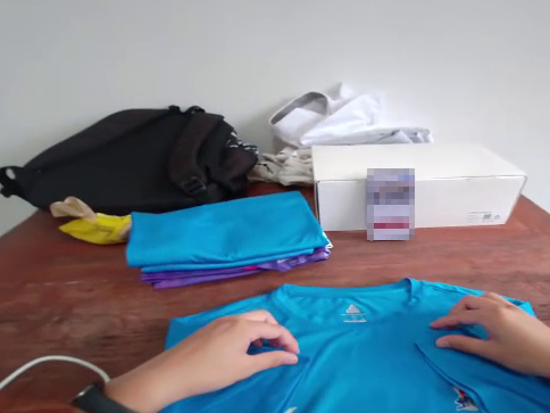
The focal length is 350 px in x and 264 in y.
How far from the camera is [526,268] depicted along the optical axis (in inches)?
17.49

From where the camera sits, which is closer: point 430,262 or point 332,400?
point 332,400

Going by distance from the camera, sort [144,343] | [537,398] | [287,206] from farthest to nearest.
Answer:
[287,206], [144,343], [537,398]

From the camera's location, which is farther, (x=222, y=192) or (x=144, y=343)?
(x=222, y=192)

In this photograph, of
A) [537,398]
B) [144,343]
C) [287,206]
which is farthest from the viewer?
[287,206]

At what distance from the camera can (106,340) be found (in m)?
0.43

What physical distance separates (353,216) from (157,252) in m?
0.29

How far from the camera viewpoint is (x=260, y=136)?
3.444 ft

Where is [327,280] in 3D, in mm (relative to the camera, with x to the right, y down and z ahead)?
(72, 135, 471)

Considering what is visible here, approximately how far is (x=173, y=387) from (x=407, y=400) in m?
0.21

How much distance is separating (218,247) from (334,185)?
21.2 cm

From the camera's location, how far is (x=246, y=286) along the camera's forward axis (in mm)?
483

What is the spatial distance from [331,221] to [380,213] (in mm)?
88

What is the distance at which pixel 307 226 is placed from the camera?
502 millimetres

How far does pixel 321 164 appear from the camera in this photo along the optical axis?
0.61m

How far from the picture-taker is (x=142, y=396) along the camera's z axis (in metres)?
0.27

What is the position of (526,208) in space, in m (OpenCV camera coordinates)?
(0.495, -0.001, 0.620)

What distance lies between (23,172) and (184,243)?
0.47 meters

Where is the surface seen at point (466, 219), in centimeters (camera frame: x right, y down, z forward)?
(32.9, 2.5, 55.8)

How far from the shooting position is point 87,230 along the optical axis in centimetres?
65.4

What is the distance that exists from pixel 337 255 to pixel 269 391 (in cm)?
27.6

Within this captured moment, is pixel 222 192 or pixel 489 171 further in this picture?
pixel 222 192

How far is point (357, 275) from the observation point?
0.47 metres
